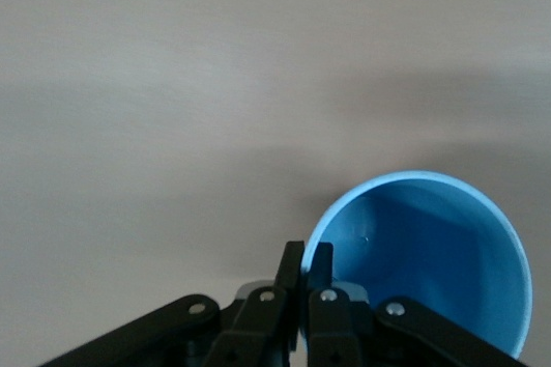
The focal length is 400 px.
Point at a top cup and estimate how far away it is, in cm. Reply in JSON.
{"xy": [417, 234], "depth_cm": 20.5}
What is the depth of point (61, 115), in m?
0.23
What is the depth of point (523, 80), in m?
0.23
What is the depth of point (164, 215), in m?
0.24
